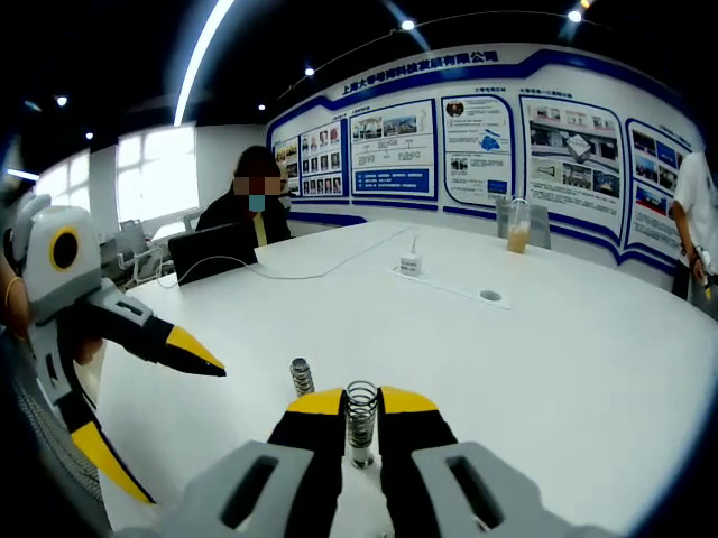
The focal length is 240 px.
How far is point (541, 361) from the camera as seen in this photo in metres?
0.211

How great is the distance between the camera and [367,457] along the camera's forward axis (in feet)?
0.421

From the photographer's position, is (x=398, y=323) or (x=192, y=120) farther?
(x=192, y=120)

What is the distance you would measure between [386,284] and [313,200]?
3.348 metres

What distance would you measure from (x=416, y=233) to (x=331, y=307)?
1.973 feet

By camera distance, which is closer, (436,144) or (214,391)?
(214,391)

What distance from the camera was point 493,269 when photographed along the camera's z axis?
0.503 m

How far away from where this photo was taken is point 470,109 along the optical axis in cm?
154.8

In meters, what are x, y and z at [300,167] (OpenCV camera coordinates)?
(-1.023, -1.781, 3.437)

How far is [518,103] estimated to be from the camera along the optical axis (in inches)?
48.30

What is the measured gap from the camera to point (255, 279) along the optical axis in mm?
475

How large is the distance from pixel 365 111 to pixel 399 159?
0.812 m

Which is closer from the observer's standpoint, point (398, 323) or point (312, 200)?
point (398, 323)

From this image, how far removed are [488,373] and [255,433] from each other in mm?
234

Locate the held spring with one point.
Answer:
[359, 418]

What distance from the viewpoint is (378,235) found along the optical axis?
82.0 cm

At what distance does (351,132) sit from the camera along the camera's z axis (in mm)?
2545

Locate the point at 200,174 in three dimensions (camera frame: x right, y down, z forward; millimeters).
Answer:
(-3052, -1932, 3332)
